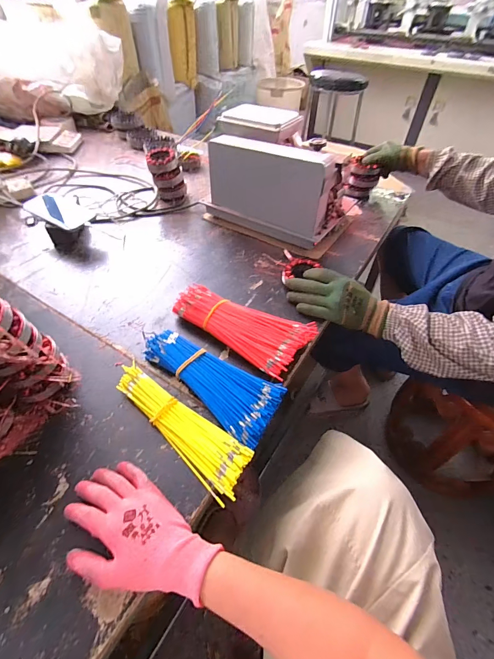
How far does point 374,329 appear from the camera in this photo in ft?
2.00

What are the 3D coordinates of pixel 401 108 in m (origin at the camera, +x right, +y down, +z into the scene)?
(1.043, -1.496, 2.152)

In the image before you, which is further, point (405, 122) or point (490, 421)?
point (405, 122)

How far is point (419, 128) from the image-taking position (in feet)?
7.09

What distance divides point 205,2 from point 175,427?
2214mm

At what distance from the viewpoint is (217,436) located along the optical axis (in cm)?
43.8

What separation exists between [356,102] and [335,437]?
6.296ft

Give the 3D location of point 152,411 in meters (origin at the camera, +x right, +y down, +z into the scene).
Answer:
(-0.138, 0.120, 0.465)

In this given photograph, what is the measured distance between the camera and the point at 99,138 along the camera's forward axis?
125.4 centimetres

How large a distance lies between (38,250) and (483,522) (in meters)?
1.30

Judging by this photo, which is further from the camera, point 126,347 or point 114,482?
point 126,347

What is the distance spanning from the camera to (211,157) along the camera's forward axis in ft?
2.44

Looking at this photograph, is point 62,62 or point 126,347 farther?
point 62,62

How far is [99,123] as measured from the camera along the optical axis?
52.70 inches

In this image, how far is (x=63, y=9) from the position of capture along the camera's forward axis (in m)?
1.35

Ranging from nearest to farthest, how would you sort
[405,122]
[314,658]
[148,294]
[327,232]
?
[314,658] < [148,294] < [327,232] < [405,122]

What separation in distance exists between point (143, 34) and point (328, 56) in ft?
4.15

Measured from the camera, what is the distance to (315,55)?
2.04 meters

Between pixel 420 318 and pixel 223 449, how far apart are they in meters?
0.40

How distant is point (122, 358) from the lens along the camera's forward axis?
54.2 centimetres

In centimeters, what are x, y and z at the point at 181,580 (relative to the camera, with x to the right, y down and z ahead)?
(-6.5, 24.8, 31.5)

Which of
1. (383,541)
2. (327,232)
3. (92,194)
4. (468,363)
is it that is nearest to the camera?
(383,541)

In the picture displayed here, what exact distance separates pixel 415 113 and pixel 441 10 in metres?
0.53
